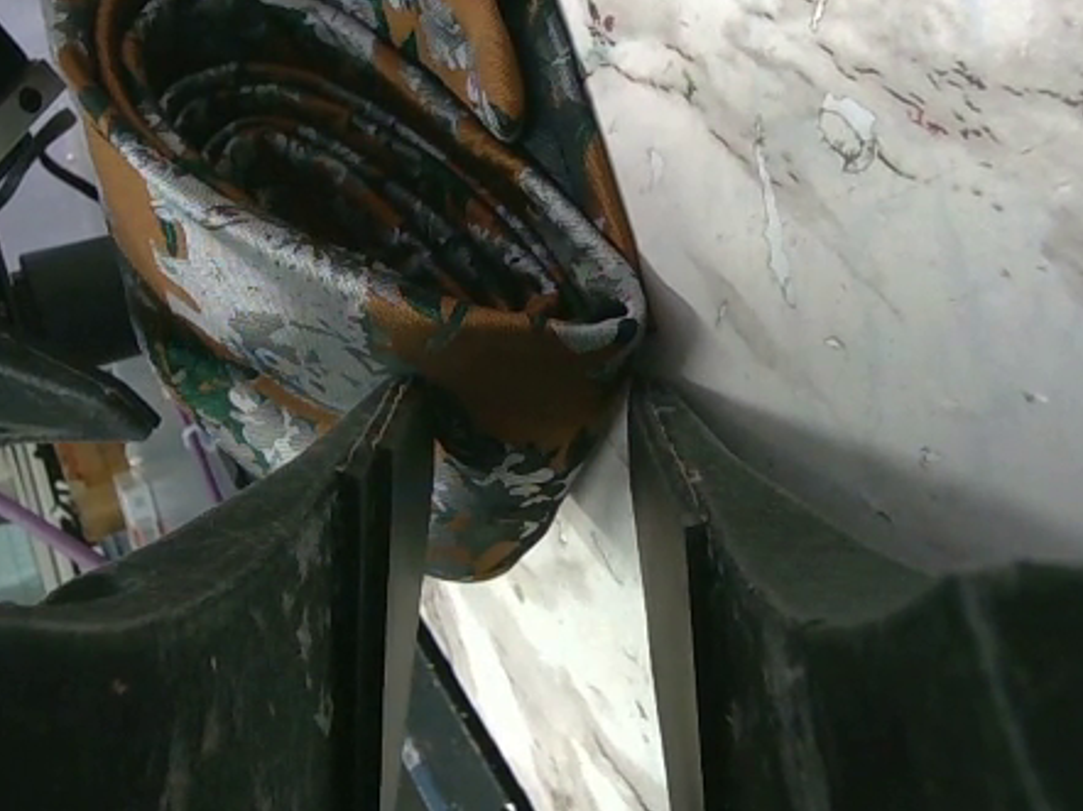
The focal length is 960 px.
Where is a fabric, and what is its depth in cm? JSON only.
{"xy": [358, 187], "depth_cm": 16.2}
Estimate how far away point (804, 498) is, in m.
0.127
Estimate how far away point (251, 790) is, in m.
0.066
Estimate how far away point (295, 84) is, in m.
0.166
